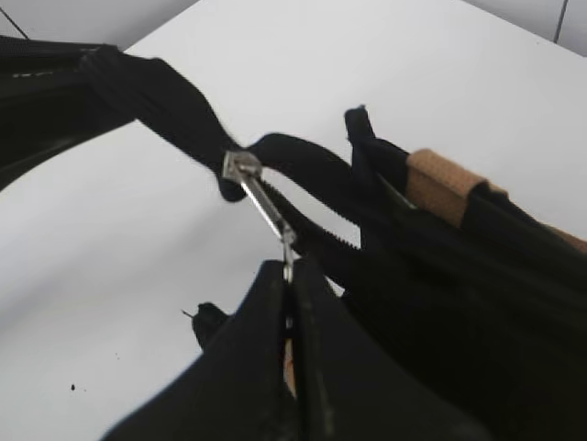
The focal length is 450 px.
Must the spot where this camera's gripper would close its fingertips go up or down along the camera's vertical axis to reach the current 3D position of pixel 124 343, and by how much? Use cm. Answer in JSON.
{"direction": "down", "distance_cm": 8.3}

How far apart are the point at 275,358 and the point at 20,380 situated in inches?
15.03

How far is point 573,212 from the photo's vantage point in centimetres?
30.7

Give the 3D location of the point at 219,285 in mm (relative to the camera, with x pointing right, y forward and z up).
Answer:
(-60, 355, -64)

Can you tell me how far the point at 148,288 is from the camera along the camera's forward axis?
37.3 cm

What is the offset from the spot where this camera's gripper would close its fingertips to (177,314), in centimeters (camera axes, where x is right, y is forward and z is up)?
(-9.1, 23.2, -6.1)

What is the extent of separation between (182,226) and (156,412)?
344mm

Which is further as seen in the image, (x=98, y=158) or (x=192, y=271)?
(x=98, y=158)

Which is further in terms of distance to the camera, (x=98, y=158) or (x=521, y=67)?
(x=98, y=158)

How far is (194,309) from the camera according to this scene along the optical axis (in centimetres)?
35.1

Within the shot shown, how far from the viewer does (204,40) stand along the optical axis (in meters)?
0.517

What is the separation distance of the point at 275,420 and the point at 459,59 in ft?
1.332

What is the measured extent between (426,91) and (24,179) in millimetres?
422

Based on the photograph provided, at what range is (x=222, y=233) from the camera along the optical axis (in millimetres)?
378

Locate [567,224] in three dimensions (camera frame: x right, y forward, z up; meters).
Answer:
(0.182, 0.304, -0.014)

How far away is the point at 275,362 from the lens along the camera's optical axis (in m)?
0.074

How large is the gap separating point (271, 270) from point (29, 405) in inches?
13.57

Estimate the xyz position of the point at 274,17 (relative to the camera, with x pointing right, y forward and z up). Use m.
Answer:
(-0.023, 0.501, 0.205)

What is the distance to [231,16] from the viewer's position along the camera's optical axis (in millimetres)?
524

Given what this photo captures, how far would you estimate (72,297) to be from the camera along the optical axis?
1.285 ft

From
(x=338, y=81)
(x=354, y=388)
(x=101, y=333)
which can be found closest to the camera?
(x=354, y=388)

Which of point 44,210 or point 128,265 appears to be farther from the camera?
point 44,210

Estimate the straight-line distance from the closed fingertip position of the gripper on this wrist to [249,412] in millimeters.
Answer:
62

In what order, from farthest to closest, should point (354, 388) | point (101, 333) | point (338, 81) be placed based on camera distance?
1. point (338, 81)
2. point (101, 333)
3. point (354, 388)

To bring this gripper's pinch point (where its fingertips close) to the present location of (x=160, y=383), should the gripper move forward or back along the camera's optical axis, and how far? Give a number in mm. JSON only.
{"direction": "forward", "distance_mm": 209}

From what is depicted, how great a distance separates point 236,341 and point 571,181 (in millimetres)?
316

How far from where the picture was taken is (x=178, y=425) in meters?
0.056
